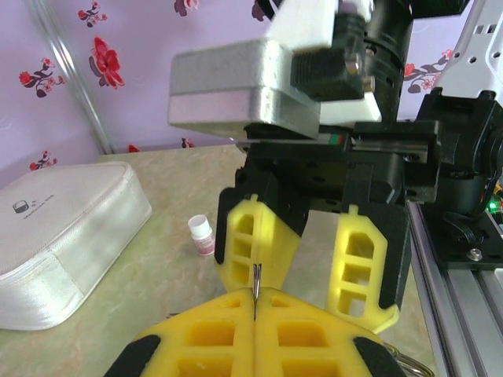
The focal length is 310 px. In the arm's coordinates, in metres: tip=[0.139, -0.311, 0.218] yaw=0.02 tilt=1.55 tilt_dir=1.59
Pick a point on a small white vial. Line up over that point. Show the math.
Small white vial: pixel (201, 232)
Going straight down, the gripper lands: below the image
Gap right in the image ≈ -0.105 m
Gap up in the image ≈ 0.246 m
Image right, in the arm's axes = (cos(yaw), sin(yaw)) = (cos(0.02), sin(0.02)) = (1.000, 0.020)
Image up, in the arm's axes = (-sin(yaw), cos(yaw)) = (-0.020, 1.000)
Move = gap right × image right + gap up × image up = -0.105 × (1.000, 0.020) + 0.246 × (-0.020, 1.000) = (-0.110, 0.244) m
Target = tip + move = (0.139, -0.311) + (-0.110, 0.244) = (0.029, -0.067) m
Length of the move = √((-0.110)² + 0.244²) = 0.268 m
Lined up to begin with (within 0.02 m)? 0.268 ≥ 0.02, so no
